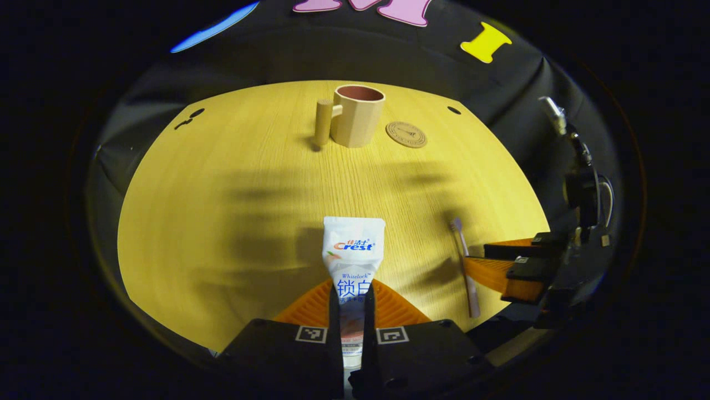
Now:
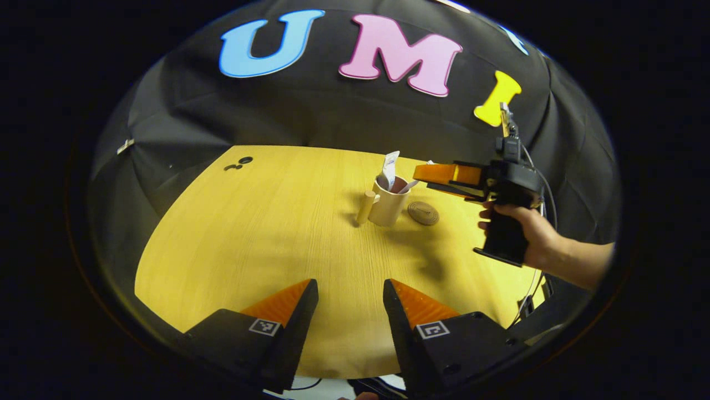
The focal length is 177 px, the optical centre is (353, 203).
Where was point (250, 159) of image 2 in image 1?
[202, 110]
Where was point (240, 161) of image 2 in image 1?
[191, 115]
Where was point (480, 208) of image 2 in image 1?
[476, 134]
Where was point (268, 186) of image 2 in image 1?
[217, 129]
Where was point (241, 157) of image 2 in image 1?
[192, 112]
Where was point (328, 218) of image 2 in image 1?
[281, 146]
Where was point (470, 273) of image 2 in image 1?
[473, 209]
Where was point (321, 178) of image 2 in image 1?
[277, 108]
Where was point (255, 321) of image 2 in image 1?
on the gripper
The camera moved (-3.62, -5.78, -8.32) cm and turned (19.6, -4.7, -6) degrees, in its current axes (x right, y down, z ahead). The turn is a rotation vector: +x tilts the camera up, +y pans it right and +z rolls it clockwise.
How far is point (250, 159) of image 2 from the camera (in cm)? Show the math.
Same point in image 1: (202, 110)
Lens distortion: too large to triangulate
Depth by eye: about 52.1 cm
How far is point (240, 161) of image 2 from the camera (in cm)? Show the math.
Same point in image 1: (191, 115)
Lens distortion: too large to triangulate
Depth by eye: about 50.1 cm
